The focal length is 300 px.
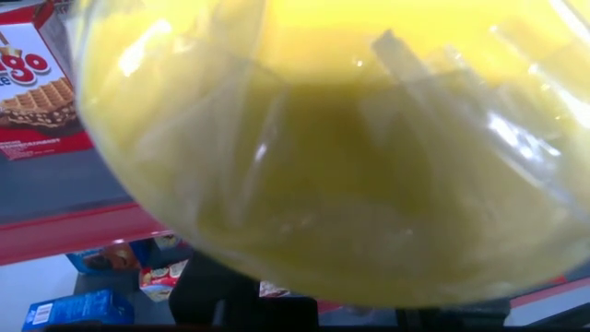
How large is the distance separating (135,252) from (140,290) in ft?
0.282

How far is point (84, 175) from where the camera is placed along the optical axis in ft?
0.957

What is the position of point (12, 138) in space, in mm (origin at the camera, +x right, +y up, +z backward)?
(-267, 27, -280)

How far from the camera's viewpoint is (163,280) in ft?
1.828

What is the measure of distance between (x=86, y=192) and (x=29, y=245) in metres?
0.066

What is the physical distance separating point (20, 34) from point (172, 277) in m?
0.456

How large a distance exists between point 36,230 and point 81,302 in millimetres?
321

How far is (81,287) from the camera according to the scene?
599 millimetres

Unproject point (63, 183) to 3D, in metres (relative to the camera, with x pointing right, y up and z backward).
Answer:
(-0.222, -0.015, -0.285)

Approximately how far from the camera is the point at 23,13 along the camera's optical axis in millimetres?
225

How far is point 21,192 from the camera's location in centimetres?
27.7

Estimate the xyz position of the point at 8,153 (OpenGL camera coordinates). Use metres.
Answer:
(-0.281, 0.014, -0.291)

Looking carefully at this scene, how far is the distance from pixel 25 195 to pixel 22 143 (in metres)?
0.053

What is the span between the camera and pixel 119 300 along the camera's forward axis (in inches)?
21.31

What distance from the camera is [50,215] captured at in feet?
0.867

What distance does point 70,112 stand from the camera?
0.901 ft

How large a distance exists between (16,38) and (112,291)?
0.451 m

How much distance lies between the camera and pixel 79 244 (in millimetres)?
278
